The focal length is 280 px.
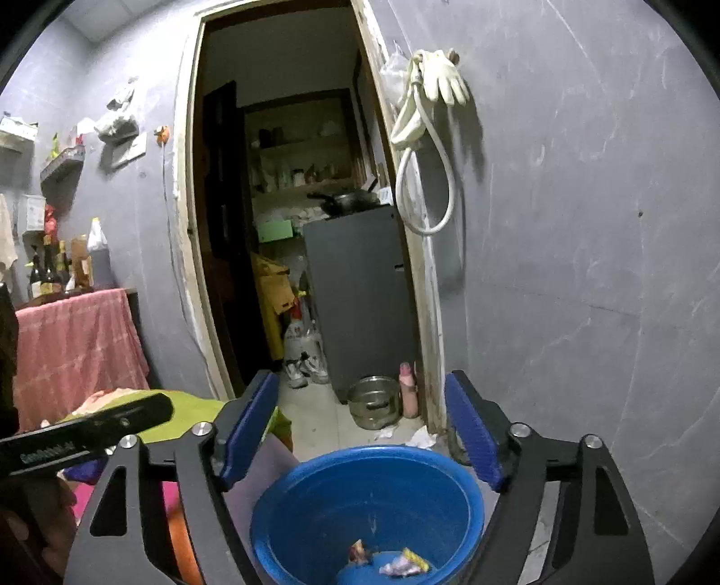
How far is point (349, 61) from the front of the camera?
57.15 inches

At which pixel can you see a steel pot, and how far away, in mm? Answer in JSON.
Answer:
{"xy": [374, 401], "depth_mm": 1057}

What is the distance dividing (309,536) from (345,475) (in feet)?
0.40

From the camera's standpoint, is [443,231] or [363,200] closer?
[443,231]

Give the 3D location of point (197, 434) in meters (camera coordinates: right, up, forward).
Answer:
(-0.053, -0.045, 0.073)

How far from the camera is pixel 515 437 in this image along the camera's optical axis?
6.9 cm

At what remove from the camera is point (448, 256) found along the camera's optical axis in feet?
2.66

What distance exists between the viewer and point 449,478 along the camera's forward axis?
287 millimetres

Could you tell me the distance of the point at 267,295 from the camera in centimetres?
170.1

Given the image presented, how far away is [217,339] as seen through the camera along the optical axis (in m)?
0.83

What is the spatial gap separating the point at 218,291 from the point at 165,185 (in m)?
0.42

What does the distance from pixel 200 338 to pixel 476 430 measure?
883 mm

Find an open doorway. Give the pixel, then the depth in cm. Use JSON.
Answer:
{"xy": [311, 270], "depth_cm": 113.5}

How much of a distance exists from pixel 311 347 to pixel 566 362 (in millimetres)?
1465

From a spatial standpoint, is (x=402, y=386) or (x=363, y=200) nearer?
(x=402, y=386)

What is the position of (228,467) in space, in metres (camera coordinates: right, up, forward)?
(-0.040, -0.052, 0.068)

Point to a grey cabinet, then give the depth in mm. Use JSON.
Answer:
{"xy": [365, 297], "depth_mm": 1191}

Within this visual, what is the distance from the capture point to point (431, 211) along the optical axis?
2.569 feet

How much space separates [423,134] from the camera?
65.5cm

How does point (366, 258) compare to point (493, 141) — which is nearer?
point (493, 141)

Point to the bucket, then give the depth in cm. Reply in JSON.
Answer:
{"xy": [360, 500], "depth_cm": 37.2}
